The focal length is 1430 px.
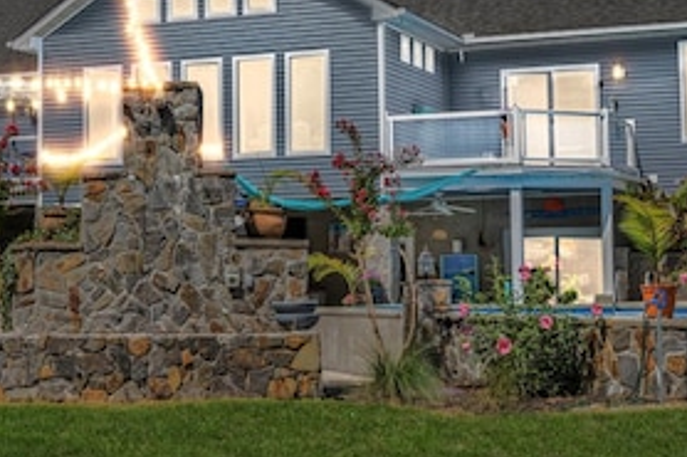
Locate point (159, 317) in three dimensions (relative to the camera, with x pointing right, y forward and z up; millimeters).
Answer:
(-2294, 17743, -1110)

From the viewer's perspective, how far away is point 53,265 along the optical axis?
59.2ft

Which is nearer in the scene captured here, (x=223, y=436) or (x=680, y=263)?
(x=223, y=436)

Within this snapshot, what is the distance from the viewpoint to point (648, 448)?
13.6m

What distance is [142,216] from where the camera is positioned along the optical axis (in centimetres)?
1795

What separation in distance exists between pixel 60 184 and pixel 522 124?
8.77 m

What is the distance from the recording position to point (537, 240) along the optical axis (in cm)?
2792

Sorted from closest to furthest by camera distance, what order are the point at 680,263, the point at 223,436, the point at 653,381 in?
the point at 223,436
the point at 653,381
the point at 680,263

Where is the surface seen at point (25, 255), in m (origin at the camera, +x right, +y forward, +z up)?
(-4.05, 18.02, -0.35)

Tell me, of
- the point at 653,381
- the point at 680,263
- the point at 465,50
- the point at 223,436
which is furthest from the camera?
the point at 465,50

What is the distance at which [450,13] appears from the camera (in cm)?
3062

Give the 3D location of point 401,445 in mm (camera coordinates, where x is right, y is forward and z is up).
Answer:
(534, 13588, -2035)

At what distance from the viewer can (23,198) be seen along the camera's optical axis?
2958 centimetres

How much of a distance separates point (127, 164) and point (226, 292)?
2065 millimetres

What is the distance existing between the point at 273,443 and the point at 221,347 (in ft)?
9.45

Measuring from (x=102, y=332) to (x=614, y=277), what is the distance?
12528mm

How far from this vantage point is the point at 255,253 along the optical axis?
1864 centimetres

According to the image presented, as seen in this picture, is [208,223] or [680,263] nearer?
[208,223]

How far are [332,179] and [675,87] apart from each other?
7.10 m

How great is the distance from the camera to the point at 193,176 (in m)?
18.0

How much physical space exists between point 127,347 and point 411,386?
326 centimetres

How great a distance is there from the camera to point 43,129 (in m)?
29.9

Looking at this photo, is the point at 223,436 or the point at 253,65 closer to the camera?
the point at 223,436
